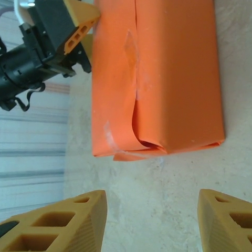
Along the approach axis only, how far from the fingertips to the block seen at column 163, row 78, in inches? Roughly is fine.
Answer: 3
